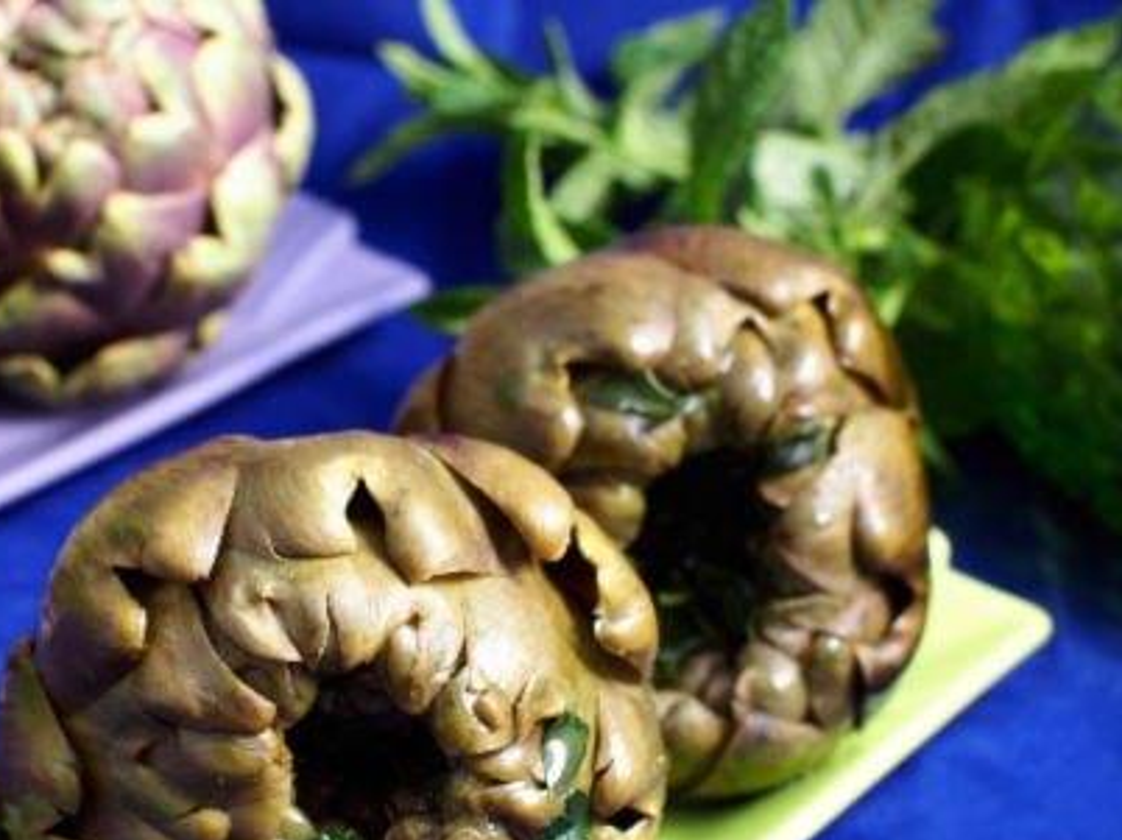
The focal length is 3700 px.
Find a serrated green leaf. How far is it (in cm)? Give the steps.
Location: (992, 96)
Endpoints: (874, 157), (1117, 32)
Size in pixels = √((1117 - 874)² + (157 - 32)²) = 273 px
Real size ≈ 4.6 cm
Distance from the camera = focal length · real size / size in pixels = 3700 · 4.6 / 273 = 62.3 cm
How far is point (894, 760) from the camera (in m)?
0.509
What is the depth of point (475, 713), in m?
0.427
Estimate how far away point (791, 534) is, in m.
0.482
